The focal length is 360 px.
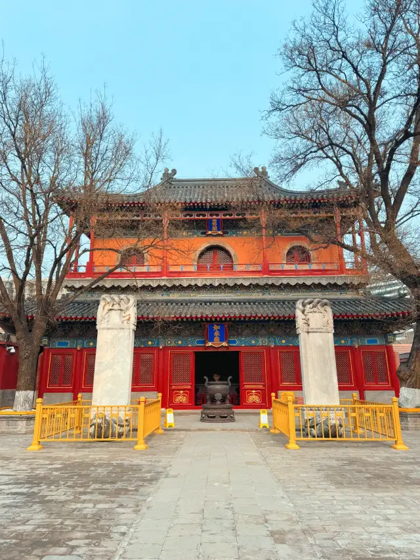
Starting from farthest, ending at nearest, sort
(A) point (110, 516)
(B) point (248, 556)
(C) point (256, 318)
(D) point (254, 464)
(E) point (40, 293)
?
(C) point (256, 318) > (E) point (40, 293) > (D) point (254, 464) > (A) point (110, 516) > (B) point (248, 556)

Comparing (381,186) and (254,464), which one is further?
(381,186)

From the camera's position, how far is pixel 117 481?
5242 mm

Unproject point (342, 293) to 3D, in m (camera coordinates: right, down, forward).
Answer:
(5.89, 0.59, 15.95)

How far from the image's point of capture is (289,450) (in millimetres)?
7488

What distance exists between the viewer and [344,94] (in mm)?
11688

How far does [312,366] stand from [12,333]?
12.2m

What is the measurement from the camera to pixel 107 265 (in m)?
16.7

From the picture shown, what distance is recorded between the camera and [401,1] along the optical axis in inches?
421

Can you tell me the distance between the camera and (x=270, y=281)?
52.5 ft

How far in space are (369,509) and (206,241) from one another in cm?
1439

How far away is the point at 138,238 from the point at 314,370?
23.0 feet

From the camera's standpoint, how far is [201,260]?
687 inches

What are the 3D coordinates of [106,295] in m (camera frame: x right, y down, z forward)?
(-2.74, 0.42, 9.48)

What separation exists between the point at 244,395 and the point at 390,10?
45.5ft

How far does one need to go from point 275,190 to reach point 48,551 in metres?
18.9

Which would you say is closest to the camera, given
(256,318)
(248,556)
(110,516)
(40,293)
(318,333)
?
(248,556)

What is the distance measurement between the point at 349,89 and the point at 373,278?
623cm

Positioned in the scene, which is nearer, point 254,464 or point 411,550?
point 411,550

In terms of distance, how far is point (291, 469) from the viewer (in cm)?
595

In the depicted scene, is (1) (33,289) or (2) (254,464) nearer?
(2) (254,464)

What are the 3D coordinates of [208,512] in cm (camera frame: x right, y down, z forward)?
(-2, 257, 396)

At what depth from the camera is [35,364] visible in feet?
36.3
